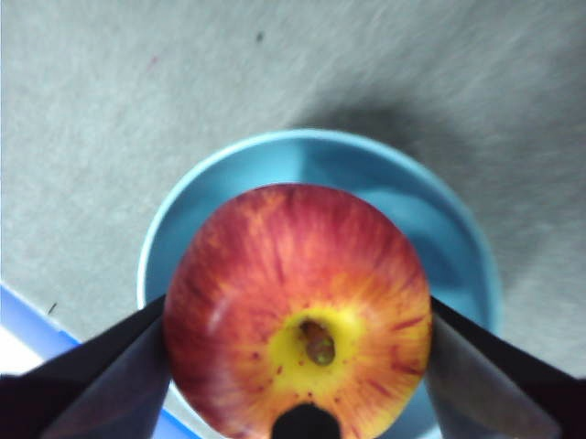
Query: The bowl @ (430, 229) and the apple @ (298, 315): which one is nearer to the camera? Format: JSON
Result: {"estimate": "apple"}
